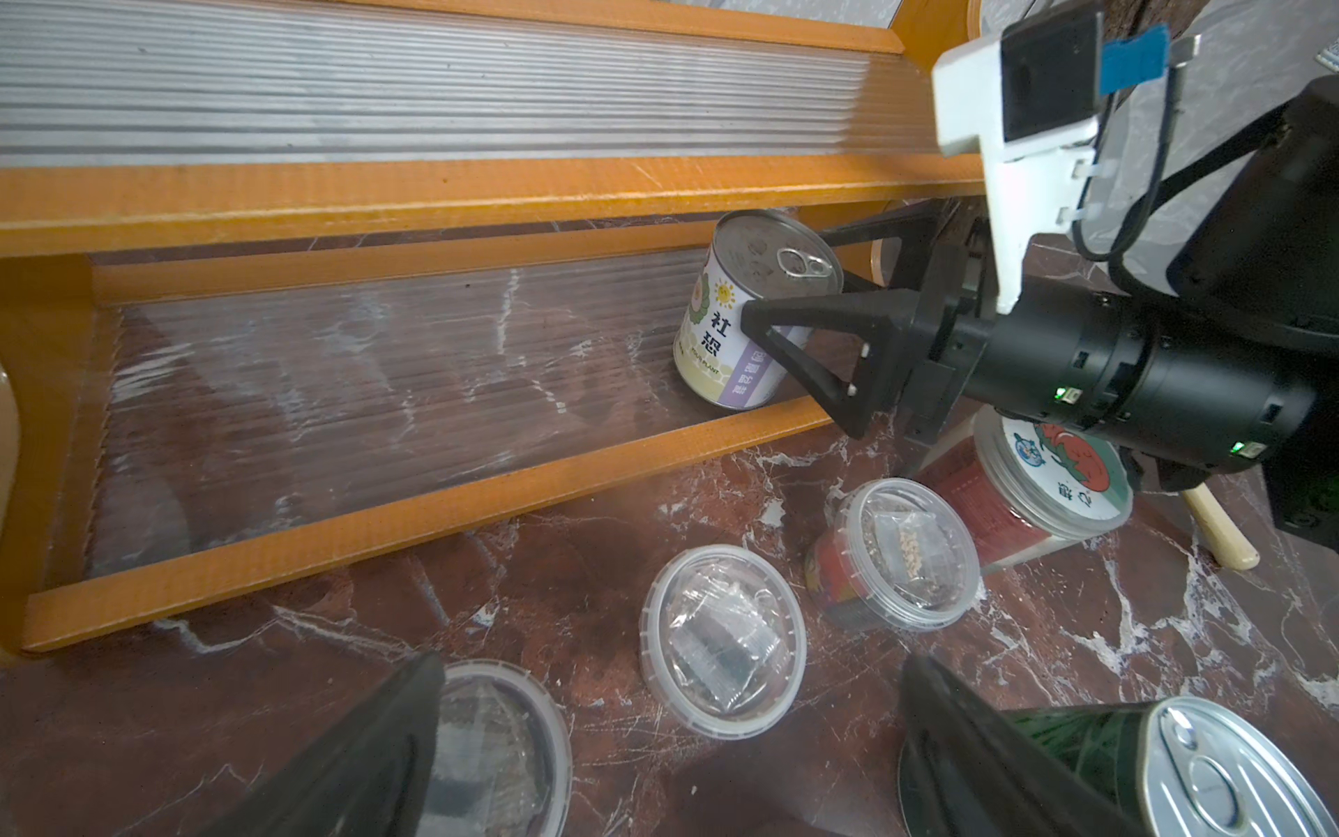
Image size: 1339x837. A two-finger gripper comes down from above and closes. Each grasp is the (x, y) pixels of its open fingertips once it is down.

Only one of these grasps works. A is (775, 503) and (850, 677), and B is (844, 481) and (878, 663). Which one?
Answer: B

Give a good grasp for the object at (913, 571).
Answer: [[832, 485], [923, 655]]

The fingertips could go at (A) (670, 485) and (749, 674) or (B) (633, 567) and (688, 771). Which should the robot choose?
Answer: B

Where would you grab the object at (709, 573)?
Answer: [[667, 545], [746, 760]]

